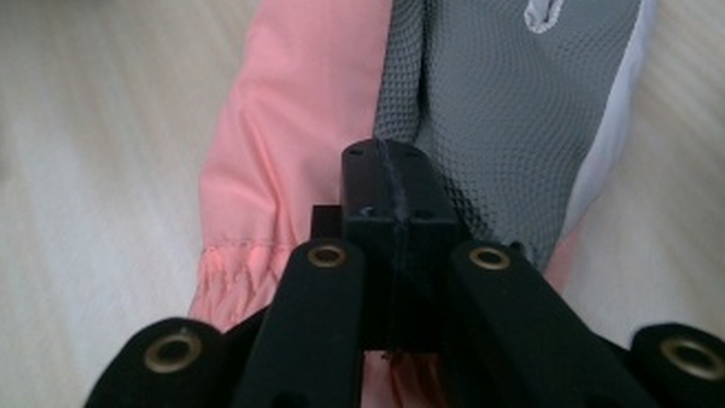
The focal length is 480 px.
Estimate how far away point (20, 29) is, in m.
0.187
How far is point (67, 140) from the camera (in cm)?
16.2
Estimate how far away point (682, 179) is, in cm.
13.2
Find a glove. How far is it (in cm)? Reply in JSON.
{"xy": [523, 20], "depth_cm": 14.8}
